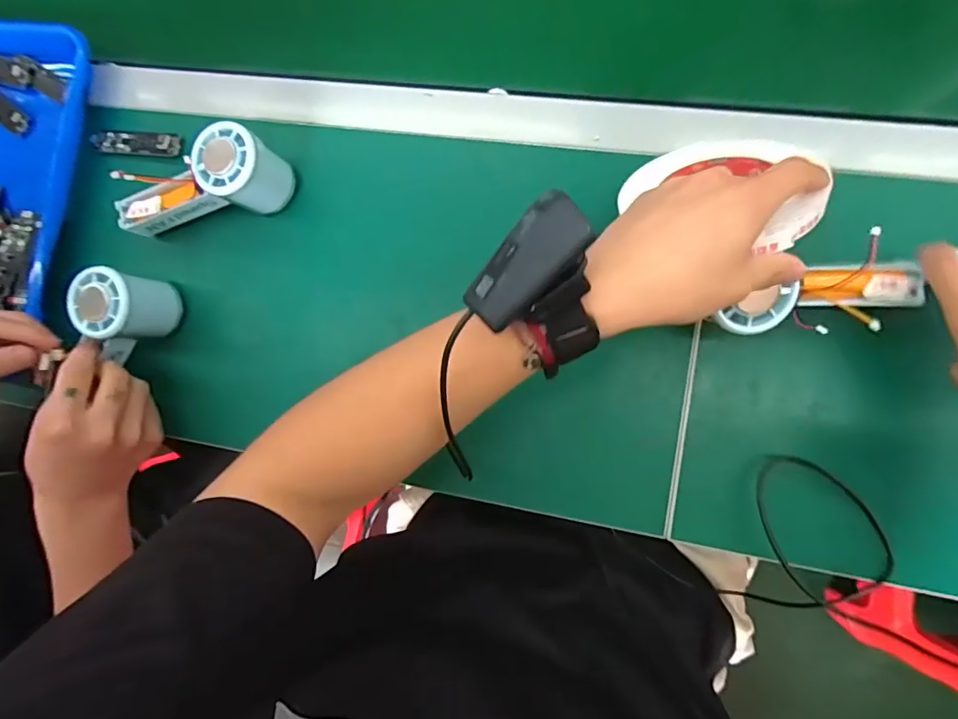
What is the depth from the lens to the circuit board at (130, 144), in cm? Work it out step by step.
Opposite edges: (89, 141), (182, 145)
Actual span across the line of sight ≈ 8.8 cm
Span in the image = sqrt((182 - 89)^2 + (145 - 141)^2) = 93 px
Focal length ≈ 480 px
Distance from the camera = focal length * actual span / span in the image = 480 * 8.8 / 93 = 45.4 cm
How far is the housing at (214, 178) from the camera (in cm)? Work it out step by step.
Opposite edges: (114, 204), (294, 171)
Actual span across the line of sight ≈ 15.7 cm
Span in the image = sqrt((294 - 114)^2 + (204 - 171)^2) = 183 px
Distance from the camera = focal length * actual span / span in the image = 480 * 15.7 / 183 = 41.2 cm
